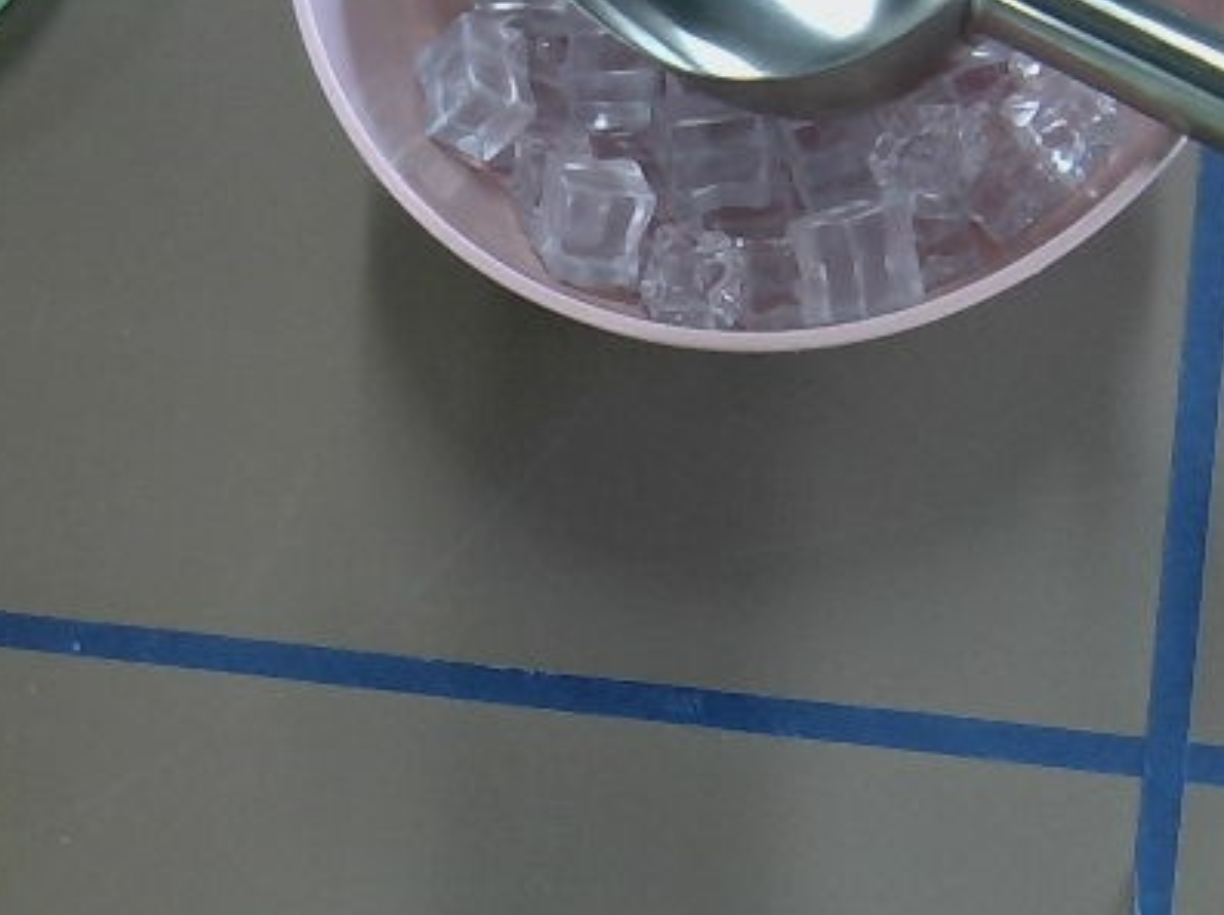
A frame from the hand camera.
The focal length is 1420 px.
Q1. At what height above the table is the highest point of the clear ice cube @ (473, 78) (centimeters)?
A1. 6.1 centimeters

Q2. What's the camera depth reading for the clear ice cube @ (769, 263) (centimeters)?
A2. 32.2 centimeters

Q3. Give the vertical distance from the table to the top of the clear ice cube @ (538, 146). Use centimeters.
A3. 5.2 centimeters

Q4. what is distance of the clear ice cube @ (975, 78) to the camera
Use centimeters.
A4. 31.6 centimeters

